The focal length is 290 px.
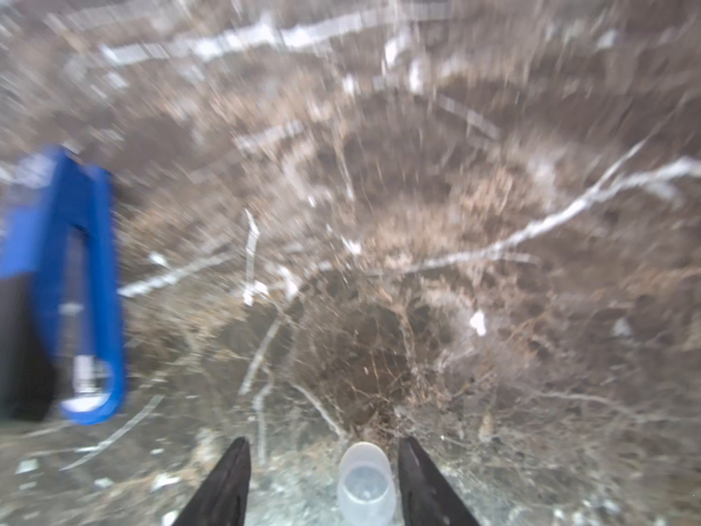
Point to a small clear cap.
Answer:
(366, 482)

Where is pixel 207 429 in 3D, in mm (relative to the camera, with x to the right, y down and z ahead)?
(-79, 86, 154)

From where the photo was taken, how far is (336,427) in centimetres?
15.3

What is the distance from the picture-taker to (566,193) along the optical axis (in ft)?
0.582

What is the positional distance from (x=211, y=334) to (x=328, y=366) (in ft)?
0.232

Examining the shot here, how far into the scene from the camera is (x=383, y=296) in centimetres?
16.8

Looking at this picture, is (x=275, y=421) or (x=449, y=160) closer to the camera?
(x=275, y=421)

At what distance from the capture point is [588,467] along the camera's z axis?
148 mm

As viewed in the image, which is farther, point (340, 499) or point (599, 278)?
point (599, 278)

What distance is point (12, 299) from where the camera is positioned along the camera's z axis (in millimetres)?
118

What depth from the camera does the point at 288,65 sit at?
205 mm

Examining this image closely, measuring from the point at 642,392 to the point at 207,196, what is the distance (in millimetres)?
254

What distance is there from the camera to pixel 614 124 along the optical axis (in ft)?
0.609

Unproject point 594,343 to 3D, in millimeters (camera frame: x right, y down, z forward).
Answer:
(121, 38, 160)

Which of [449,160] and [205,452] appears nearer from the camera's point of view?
[205,452]

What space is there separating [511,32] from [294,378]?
24.4 cm

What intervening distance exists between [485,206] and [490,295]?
4.8cm

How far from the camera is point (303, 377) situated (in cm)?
15.9
